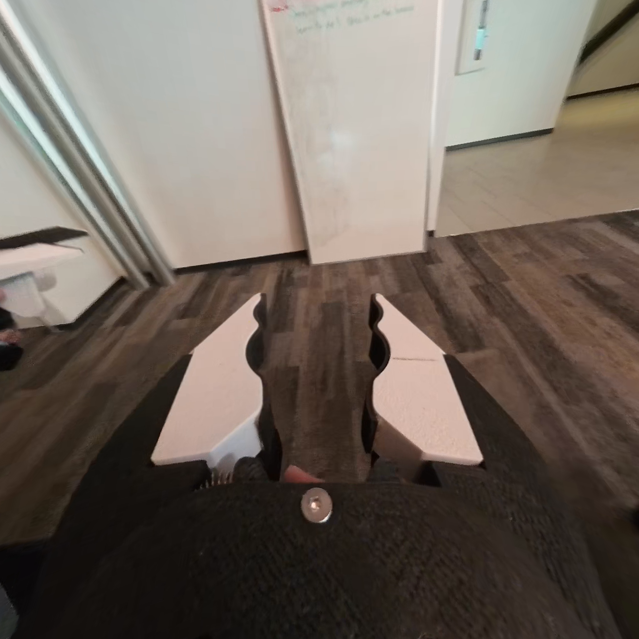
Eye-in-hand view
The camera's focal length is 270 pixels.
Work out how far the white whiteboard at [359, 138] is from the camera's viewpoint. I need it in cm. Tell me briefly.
Looks like 162.5 cm.
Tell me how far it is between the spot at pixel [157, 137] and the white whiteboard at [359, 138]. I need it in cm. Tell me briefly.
Close to 128.2 cm.
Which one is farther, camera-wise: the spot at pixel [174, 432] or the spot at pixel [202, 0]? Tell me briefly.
I'd go with the spot at pixel [202, 0].
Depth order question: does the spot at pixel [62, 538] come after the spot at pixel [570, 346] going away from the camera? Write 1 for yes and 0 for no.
0
